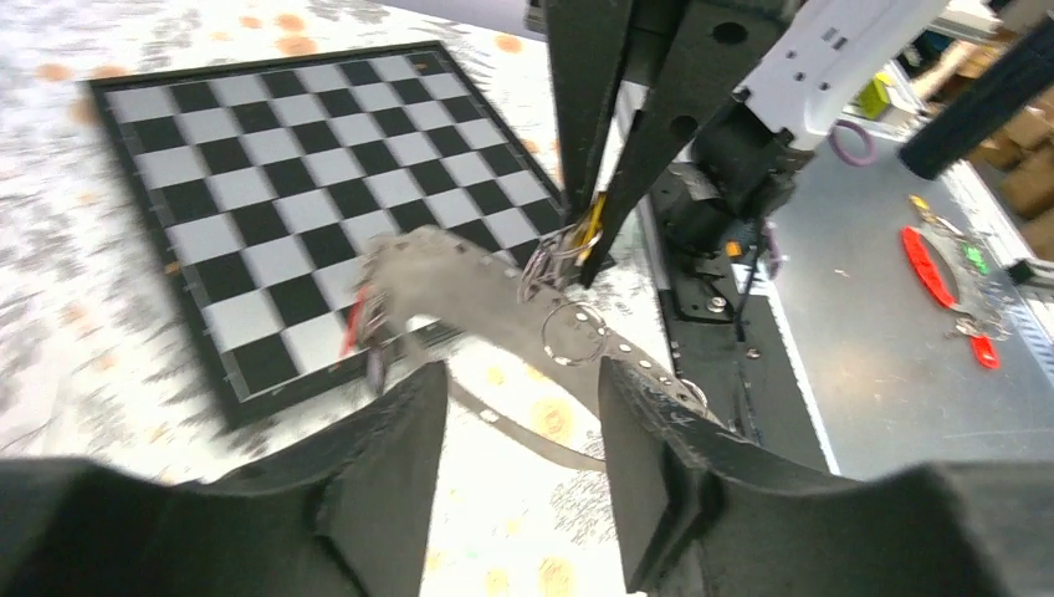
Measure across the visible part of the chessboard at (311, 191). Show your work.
Actual size ≈ 31.4 cm
Opposite edges: (161, 256), (496, 112)
Size in the image = √((496 - 161)² + (256 - 112)²) = 365 px
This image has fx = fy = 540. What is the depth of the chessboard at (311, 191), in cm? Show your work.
Depth = focal length · actual size / size in the image = 540 · 31.4 / 365 = 46.5 cm
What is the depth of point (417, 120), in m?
0.489
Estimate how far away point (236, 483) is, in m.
0.063
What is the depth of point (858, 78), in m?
0.360
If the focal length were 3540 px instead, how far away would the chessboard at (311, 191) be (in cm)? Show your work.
Depth = focal length · actual size / size in the image = 3540 · 31.4 / 365 = 304.5 cm
